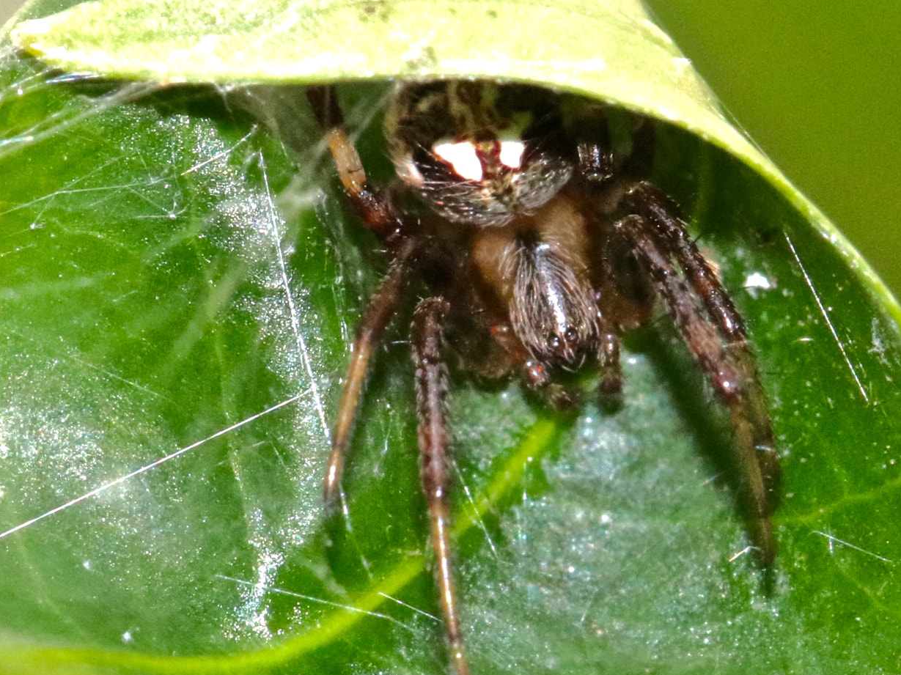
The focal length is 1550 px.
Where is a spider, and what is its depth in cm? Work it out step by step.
Pixel: (528, 274)
Endpoints: (411, 85), (762, 566)
Apparent size = sqrt((762 - 411)**2 + (566 - 85)**2) = 595 px
Actual size ~ 1.7 cm
Distance = focal length * actual size / apparent size = 1550 * 1.7 / 595 = 4.4 cm
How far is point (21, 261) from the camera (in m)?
0.035
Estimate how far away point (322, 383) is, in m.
0.041
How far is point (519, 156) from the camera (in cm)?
4.4
